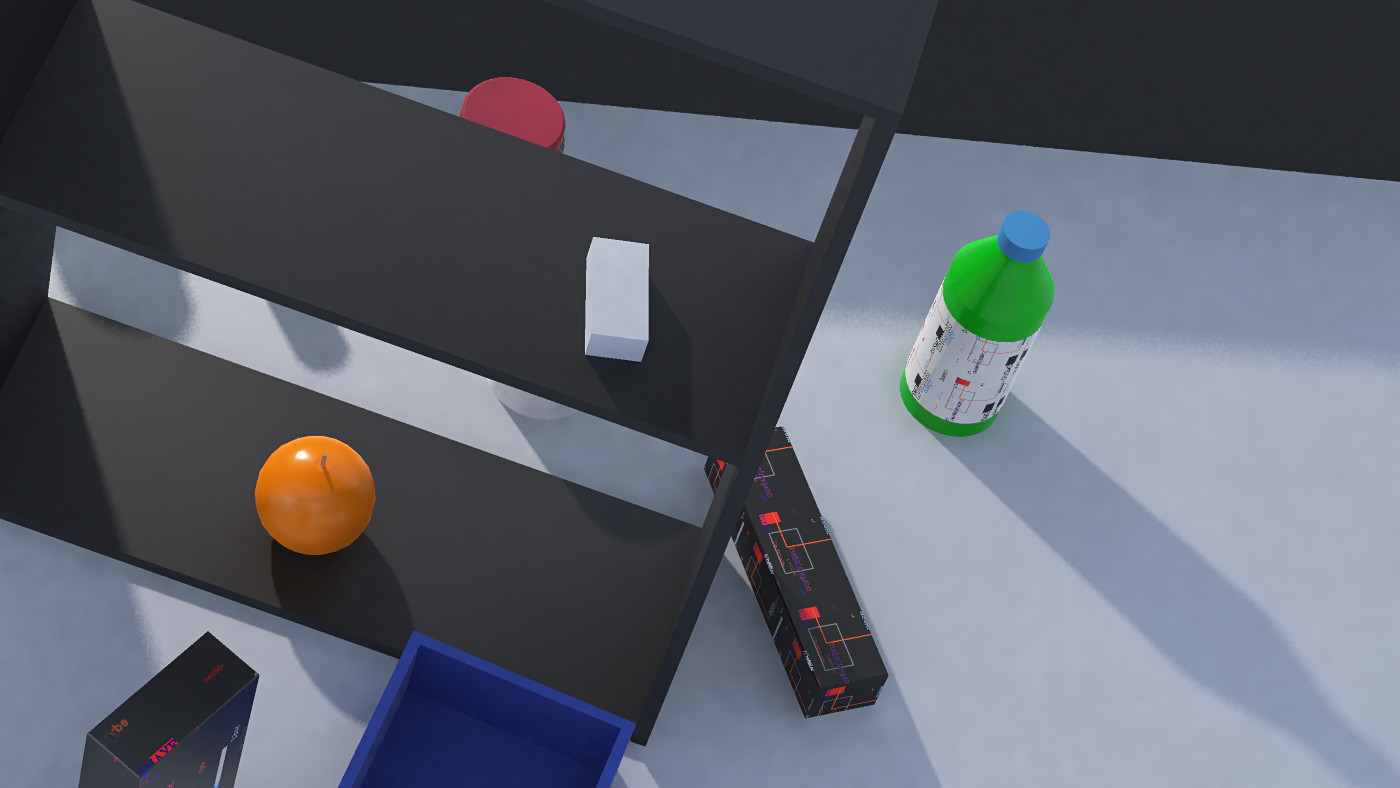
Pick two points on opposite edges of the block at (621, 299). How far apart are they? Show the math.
Real size ≈ 3.3 cm
Edge pixels: (586, 298), (648, 300)
Size in pixels = √((648 - 586)² + (300 - 298)²) = 62 px
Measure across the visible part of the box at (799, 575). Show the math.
Real size ≈ 5.5 cm
Edge pixels: (755, 593), (839, 559)
Size in pixels = √((839 - 755)² + (593 - 559)²) = 91 px
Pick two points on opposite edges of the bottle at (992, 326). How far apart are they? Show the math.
Real size ≈ 6.6 cm
Edge pixels: (935, 300), (1032, 344)
Size in pixels = √((1032 - 935)² + (344 - 300)²) = 107 px
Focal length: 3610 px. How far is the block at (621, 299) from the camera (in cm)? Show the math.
Distance = focal length · real size / size in pixels = 3610 · 3.3 / 62 = 192.1 cm
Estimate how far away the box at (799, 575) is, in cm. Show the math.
Distance = focal length · real size / size in pixels = 3610 · 5.5 / 91 = 218.2 cm
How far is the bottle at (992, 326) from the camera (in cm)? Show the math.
Distance = focal length · real size / size in pixels = 3610 · 6.6 / 107 = 222.7 cm
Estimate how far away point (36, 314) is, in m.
2.196
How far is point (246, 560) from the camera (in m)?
2.133
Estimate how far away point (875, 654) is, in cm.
215.9
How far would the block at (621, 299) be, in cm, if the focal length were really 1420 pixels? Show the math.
Distance = focal length · real size / size in pixels = 1420 · 3.3 / 62 = 75.6 cm
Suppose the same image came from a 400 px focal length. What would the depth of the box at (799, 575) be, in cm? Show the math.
Distance = focal length · real size / size in pixels = 400 · 5.5 / 91 = 24.2 cm
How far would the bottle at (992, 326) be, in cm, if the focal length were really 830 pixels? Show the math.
Distance = focal length · real size / size in pixels = 830 · 6.6 / 107 = 51.2 cm
